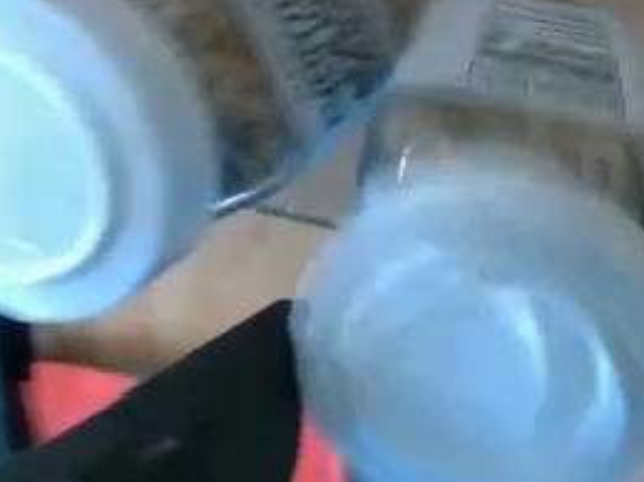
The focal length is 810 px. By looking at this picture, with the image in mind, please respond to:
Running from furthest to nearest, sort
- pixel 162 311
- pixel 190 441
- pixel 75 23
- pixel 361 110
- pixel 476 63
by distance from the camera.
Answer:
pixel 162 311, pixel 361 110, pixel 476 63, pixel 75 23, pixel 190 441

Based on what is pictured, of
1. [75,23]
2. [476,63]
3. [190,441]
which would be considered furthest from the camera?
[476,63]

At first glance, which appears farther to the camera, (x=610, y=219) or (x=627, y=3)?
(x=627, y=3)

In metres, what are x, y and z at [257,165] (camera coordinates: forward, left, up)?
(0.113, 0.009, 0.011)

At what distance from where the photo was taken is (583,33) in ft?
0.450

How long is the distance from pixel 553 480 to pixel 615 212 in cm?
3.0

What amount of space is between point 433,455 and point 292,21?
0.071 meters

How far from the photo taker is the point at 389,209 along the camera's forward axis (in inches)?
3.30

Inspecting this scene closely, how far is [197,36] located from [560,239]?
56 mm

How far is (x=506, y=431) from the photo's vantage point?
3.36 inches

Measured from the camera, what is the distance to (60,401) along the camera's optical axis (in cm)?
31.8

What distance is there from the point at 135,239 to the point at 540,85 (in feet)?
0.187

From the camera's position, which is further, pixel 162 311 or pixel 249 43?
pixel 162 311

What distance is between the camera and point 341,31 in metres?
0.142

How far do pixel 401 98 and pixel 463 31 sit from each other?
3.5cm

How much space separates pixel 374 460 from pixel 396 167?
0.112 ft

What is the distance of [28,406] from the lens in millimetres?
329

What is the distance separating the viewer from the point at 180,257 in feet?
0.333

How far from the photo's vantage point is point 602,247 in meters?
0.079

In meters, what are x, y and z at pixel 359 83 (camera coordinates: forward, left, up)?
(0.143, -0.007, 0.028)

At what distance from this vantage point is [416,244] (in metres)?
0.081

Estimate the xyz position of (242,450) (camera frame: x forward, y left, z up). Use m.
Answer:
(0.071, 0.007, -0.018)

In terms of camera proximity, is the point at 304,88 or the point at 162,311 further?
the point at 162,311
